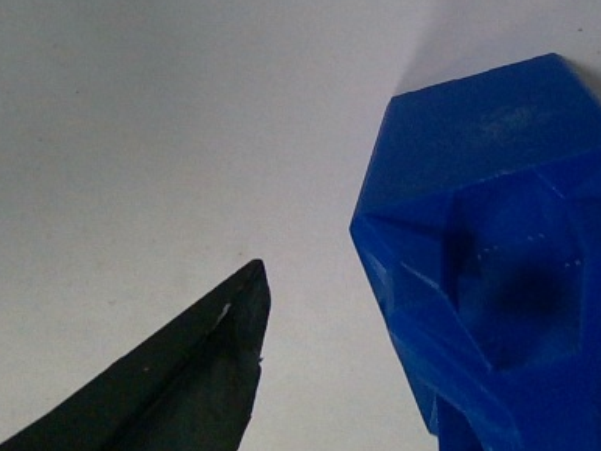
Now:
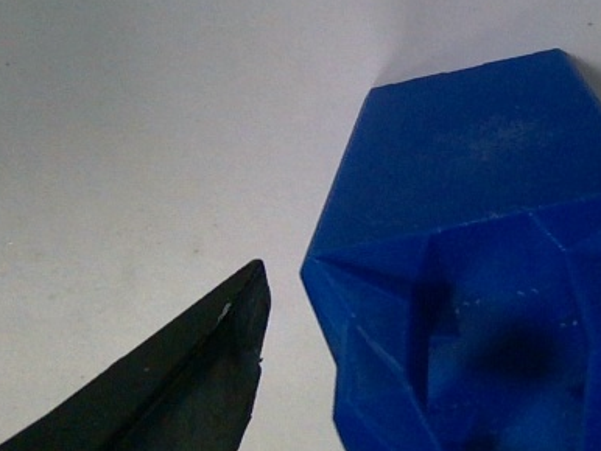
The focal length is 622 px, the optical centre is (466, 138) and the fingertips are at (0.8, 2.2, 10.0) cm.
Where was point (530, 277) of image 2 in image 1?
[537, 224]
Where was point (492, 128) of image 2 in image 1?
[500, 115]
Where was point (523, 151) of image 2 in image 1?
[527, 128]
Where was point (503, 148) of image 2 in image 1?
[510, 127]
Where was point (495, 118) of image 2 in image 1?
[502, 108]
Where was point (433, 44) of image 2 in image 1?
[446, 56]
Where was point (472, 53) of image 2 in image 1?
[479, 62]
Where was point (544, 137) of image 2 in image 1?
[543, 117]
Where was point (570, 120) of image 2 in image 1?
[564, 102]
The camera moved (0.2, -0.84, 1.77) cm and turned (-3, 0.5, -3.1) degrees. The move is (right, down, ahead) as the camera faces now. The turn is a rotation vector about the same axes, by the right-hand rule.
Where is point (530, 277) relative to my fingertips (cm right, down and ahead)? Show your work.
In image 1: (537, 224)
Lens distortion: small
Without the rotation = (537, 224) rotated by (3, -0.5, 3.1) degrees = (527, 195)
Disparity in y = 195 - 277 = -82 px
Pixels from centre = 195 - 138 = 57 px
Depth = (focal length * move down - pixels from centre * move ahead) / disparity = (622 * (-0.84) - 57 * 1.77) / (-82) = (-522.48 - 100.89) / (-82) = -623.37 / (-82) = 7.6 cm
Right of the camera = (x - centre x) * depth / focal length = (530 - 466) * 7.6 / 622 = 0.8 cm
Down from the camera = (y - centre y) * depth / focal length = (277 - 138) * 7.6 / 622 = 1.7 cm
From the fingertips = (right, down, depth) - fingertips = (0.8, 1.7, 7.6) - (0.8, 2.2, 10.0) = (0.0, -0.5, -2.4) cm
Between the fingers? maybe
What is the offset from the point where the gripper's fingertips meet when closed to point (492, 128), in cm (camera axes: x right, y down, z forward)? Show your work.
In image 1: (500, 115)
Lens distortion: small
Without the rotation = (500, 115) rotated by (3, -0.5, 3.1) degrees = (497, 84)
Disparity in y = 84 - 128 = -44 px
Pixels from centre = 84 - 138 = -54 px
Depth = (focal length * move down - pixels from centre * move ahead) / disparity = (622 * (-0.84) - (-54) * 1.77) / (-44) = (-522.48 - (-95.58)) / (-44) = -426.9 / (-44) = 9.7 cm
Right of the camera = (x - centre x) * depth / focal length = (492 - 466) * 9.7 / 622 = 0.4 cm
Down from the camera = (y - centre y) * depth / focal length = (128 - 138) * 9.7 / 622 = -0.2 cm
From the fingertips = (right, down, depth) - fingertips = (0.4, -0.2, 9.7) - (0.8, 2.2, 10.0) = (-0.4, -2.4, -0.3) cm
Between the fingers? no
